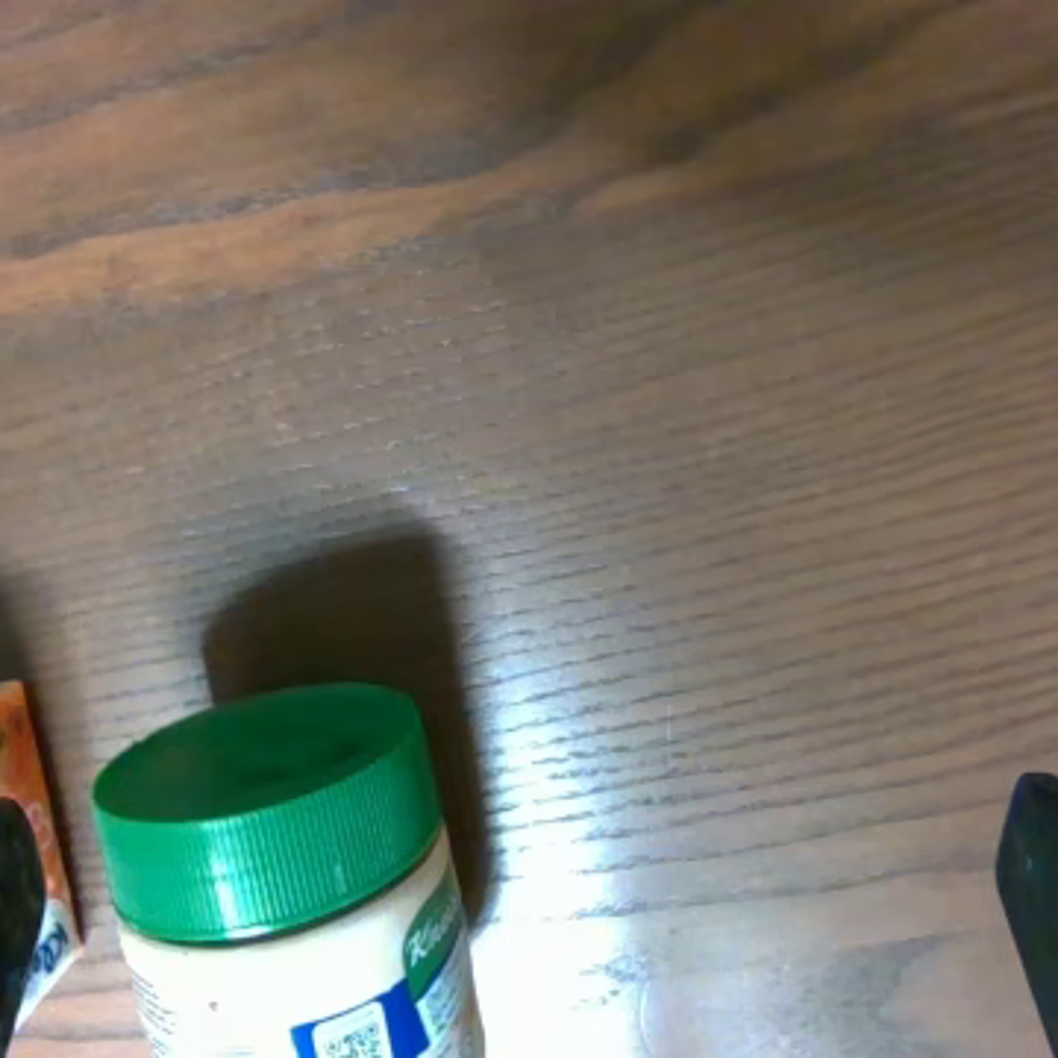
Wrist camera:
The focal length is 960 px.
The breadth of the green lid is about 0.060 metres.
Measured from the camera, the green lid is 0.161 metres away.
